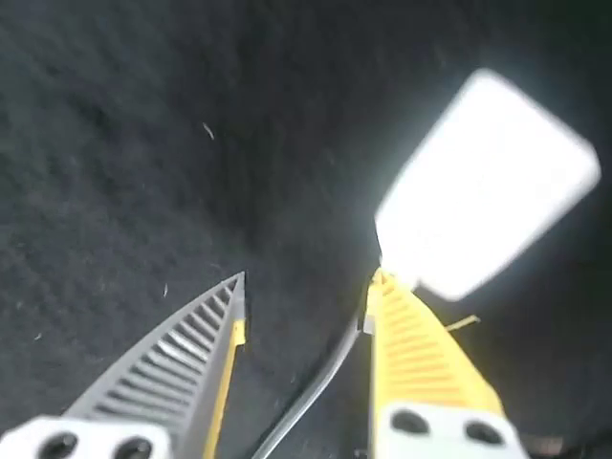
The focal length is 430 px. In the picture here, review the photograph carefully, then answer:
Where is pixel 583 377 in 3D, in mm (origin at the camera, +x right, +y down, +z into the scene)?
(101, 54, 152)

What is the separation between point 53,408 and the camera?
155 millimetres

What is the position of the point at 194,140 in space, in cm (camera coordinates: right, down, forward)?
(-2.7, -2.2, 11.6)

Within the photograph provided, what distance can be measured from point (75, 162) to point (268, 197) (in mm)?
53

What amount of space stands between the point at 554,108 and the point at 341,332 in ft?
0.29

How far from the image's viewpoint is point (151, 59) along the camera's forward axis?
0.352 feet

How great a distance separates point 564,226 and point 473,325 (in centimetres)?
4.1

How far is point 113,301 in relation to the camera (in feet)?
0.45

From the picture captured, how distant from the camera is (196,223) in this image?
0.414 feet

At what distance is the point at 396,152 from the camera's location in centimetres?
11.8

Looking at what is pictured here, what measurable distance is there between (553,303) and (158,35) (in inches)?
5.49

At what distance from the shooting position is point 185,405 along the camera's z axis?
7.9cm

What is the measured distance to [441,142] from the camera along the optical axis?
117mm

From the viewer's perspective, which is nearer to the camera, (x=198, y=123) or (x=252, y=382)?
(x=198, y=123)

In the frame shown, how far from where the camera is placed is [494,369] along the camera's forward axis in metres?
0.15

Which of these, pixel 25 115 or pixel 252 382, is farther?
pixel 252 382

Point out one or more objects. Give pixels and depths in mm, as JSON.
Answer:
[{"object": "white socket", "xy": [487, 181], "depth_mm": 121}]

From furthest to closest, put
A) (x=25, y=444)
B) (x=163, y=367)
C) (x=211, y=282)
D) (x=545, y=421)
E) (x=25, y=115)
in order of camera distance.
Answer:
1. (x=545, y=421)
2. (x=211, y=282)
3. (x=25, y=115)
4. (x=163, y=367)
5. (x=25, y=444)
